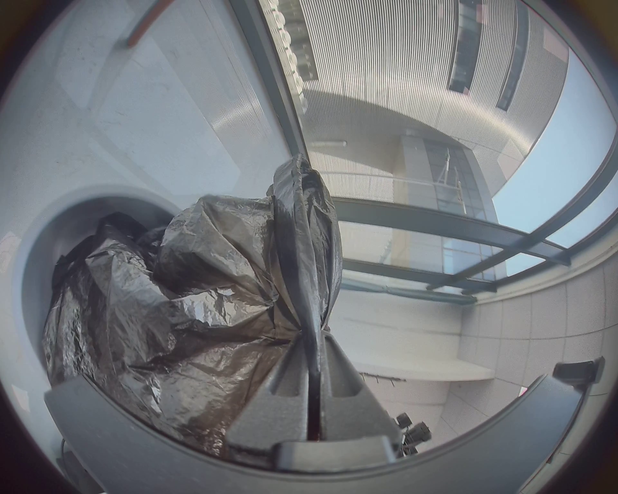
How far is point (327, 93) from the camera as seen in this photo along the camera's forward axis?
0.55 meters

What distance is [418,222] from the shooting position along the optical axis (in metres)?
1.03

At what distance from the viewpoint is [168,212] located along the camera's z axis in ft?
1.07
